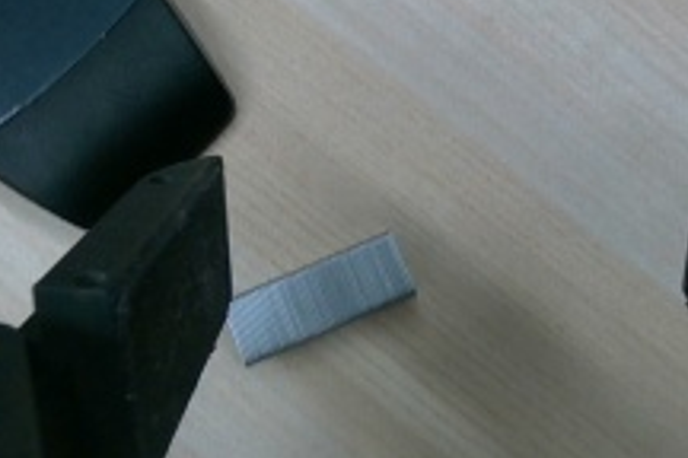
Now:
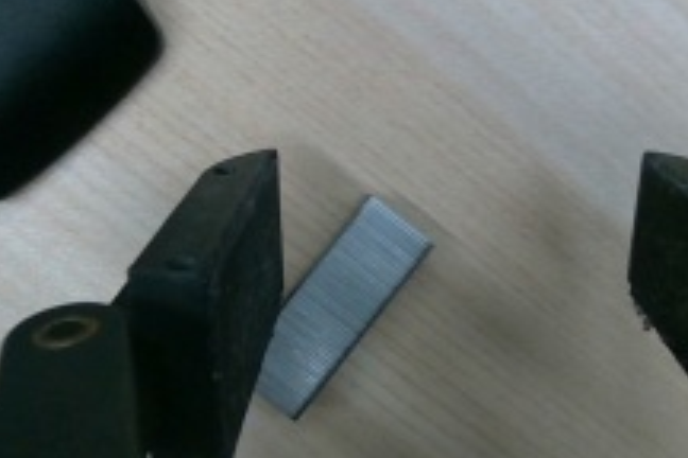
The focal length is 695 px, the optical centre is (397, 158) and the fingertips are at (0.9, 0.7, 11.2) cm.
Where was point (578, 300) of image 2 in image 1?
[579, 323]
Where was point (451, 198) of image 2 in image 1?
[467, 233]
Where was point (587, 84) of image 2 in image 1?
[582, 137]
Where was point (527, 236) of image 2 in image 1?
[533, 266]
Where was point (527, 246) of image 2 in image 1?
[533, 274]
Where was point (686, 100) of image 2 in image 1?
[668, 149]
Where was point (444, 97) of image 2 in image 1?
[460, 149]
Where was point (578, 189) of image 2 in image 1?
[576, 226]
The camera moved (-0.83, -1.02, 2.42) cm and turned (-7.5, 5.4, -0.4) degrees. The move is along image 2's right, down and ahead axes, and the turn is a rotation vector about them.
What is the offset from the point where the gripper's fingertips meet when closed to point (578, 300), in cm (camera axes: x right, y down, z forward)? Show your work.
Same point in image 1: (579, 323)
Lens distortion: small
Corrected for the turn = (579, 323) rotated by (7.5, -5.4, 0.4) degrees = (506, 228)
Shift in x = 506 - 578 = -72 px
Pixels from centre = 506 - 397 = 109 px
Depth = (focal length * move right - pixels from centre * move ahead) / shift = (695 * (-0.83) - 109 * 2.42) / (-72) = (-576.85 - 263.78) / (-72) = -840.63 / (-72) = 11.7 cm
Right of the camera = (x - centre x) * depth / focal length = (578 - 397) * 11.7 / 695 = 3.0 cm
Down from the camera = (y - centre y) * depth / focal length = (300 - 158) * 11.7 / 695 = 2.4 cm
From the fingertips = (right, down, depth) - fingertips = (3.0, 2.4, 11.7) - (0.9, 0.7, 11.2) = (2.1, 1.7, 0.5) cm
Would closing now pinch that exact spot? maybe
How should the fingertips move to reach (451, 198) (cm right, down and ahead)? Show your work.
Same point in image 1: (467, 233)
Lens distortion: small
Corrected for the turn = (467, 233) rotated by (7.5, -5.4, 0.4) degrees = (401, 142)
Shift in y = 142 - 198 = -56 px
Pixels from centre = 142 - 158 = -16 px
Depth = (focal length * move down - pixels from centre * move ahead) / shift = (695 * (-1.02) - (-16) * 2.42) / (-56) = (-708.9 - (-38.72)) / (-56) = -670.18 / (-56) = 12.0 cm
Right of the camera = (x - centre x) * depth / focal length = (451 - 397) * 12.0 / 695 = 0.9 cm
Down from the camera = (y - centre y) * depth / focal length = (198 - 158) * 12.0 / 695 = 0.7 cm
From the fingertips = (right, down, depth) - fingertips = (0.9, 0.7, 12.0) - (0.9, 0.7, 11.2) = (0.0, 0.0, 0.8) cm
Would closing now pinch that exact spot? maybe
